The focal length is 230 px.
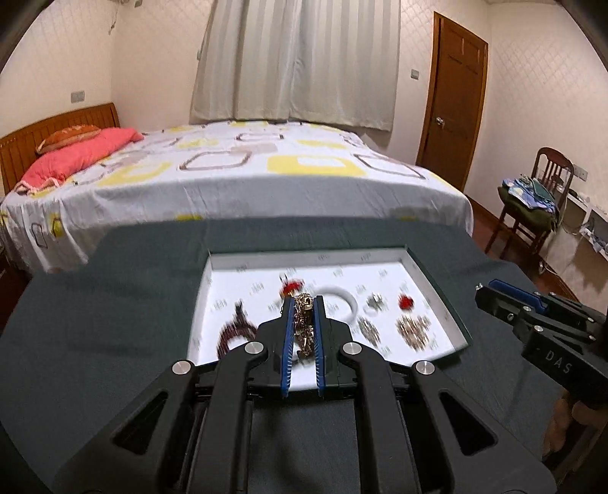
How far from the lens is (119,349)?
0.203 metres

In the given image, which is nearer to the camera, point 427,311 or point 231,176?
point 427,311

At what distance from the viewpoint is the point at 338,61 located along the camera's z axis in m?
1.385

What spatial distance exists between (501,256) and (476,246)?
1492 mm

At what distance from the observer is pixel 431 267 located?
40.1cm

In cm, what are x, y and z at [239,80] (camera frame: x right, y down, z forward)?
(-48.5, -123.9, 139.4)

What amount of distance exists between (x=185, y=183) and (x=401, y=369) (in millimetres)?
576

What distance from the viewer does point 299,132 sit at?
4.160ft

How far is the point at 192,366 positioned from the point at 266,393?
25 millimetres

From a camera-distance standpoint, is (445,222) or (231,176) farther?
(445,222)

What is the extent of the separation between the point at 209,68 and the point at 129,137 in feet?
2.651

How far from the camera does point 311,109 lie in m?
1.609

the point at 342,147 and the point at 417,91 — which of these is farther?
the point at 417,91

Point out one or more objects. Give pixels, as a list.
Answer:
- gold chain (303,322)

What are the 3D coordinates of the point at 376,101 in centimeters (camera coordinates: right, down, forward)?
(59.8, -119.8, 161.2)

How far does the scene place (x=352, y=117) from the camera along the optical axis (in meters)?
1.667

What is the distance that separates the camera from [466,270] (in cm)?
39.0

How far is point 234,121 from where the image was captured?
157.3 cm
